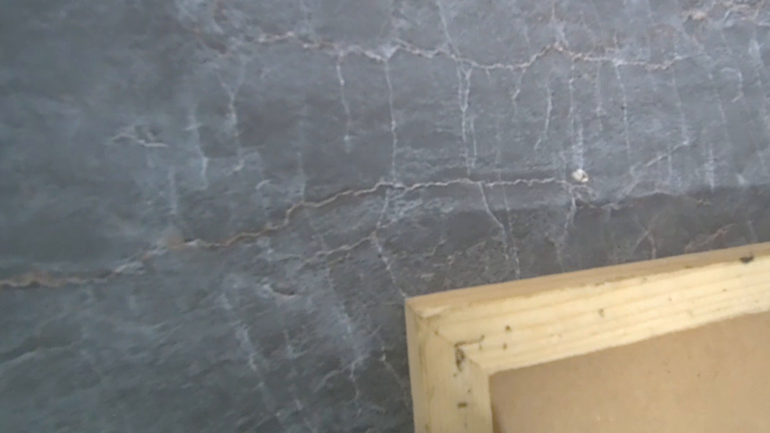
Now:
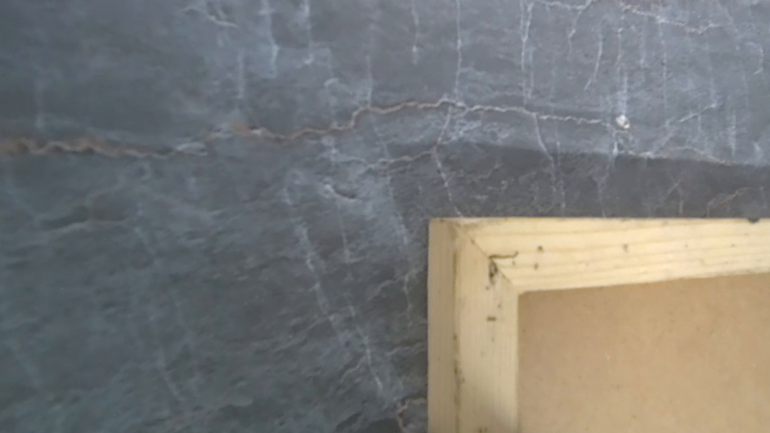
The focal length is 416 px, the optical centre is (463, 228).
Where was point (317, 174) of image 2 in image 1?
[254, 275]
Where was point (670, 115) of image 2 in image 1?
[635, 161]
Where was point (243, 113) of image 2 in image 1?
[177, 228]
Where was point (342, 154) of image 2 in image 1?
[278, 252]
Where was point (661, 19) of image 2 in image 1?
[617, 61]
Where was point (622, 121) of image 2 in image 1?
[579, 176]
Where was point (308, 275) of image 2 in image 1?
[251, 374]
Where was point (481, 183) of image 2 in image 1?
[425, 261]
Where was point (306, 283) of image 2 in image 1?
[250, 383]
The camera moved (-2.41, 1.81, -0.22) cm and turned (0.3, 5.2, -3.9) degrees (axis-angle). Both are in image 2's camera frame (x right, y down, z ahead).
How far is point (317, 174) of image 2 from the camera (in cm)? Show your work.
Same point in image 1: (254, 275)
Lens distortion: small
Corrected for the turn = (254, 275) rotated by (-0.3, -5.2, 3.9) degrees = (201, 263)
Shift in x = 201 - 317 = -116 px
Pixels from centre = 201 - 463 = -262 px
Depth = (focal length * move right - pixels from centre * move ahead) / shift = (416 * (-2.41) - (-262) * (-0.22)) / (-116) = (-1002.56 - 57.64) / (-116) = -1060.2 / (-116) = 9.1 cm
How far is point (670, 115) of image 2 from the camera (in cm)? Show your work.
Same point in image 1: (635, 161)
Lens distortion: small
Corrected for the turn = (635, 161) rotated by (-0.3, -5.2, 3.9) degrees = (596, 176)
Shift in x = 596 - 670 = -74 px
Pixels from centre = 596 - 463 = 133 px
Depth = (focal length * move right - pixels from centre * move ahead) / shift = (416 * (-2.41) - 133 * (-0.22)) / (-74) = (-1002.56 - (-29.26)) / (-74) = -973.3 / (-74) = 13.2 cm
